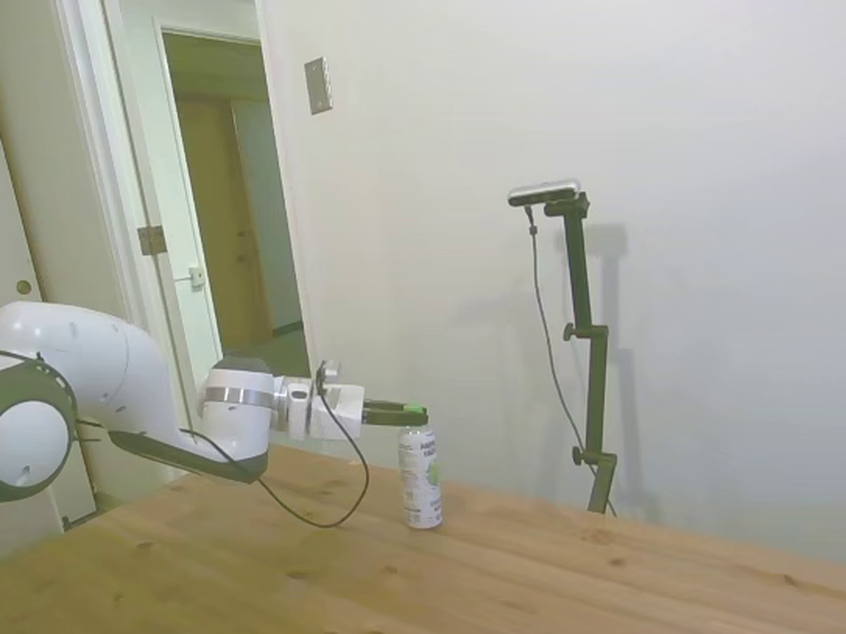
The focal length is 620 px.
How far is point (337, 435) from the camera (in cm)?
87.0
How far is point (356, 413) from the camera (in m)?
0.877
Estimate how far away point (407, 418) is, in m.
0.937
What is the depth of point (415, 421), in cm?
94.0
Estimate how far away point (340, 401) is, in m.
0.940
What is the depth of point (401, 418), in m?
0.936
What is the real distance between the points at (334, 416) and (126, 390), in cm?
29.6
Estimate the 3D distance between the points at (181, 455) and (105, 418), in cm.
11.1
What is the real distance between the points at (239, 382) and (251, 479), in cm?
13.3
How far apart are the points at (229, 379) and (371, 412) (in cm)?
22.1
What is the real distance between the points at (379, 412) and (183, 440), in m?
0.303
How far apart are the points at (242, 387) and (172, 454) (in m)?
0.139
